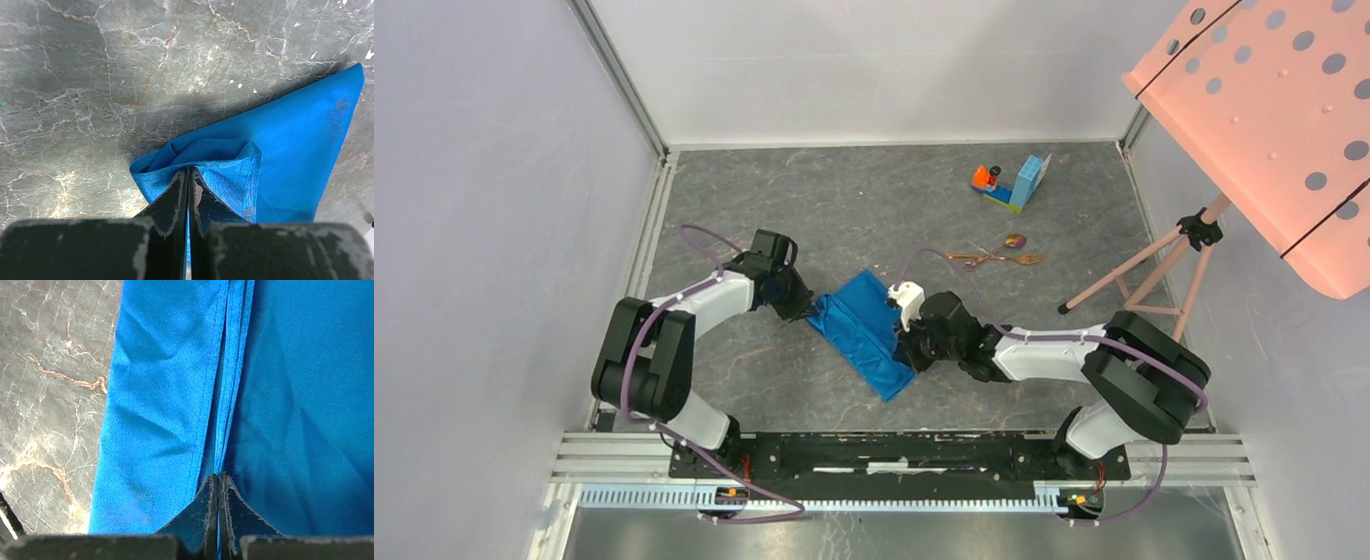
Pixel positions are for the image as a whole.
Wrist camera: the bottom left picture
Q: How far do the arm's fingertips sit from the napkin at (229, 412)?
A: 36 mm
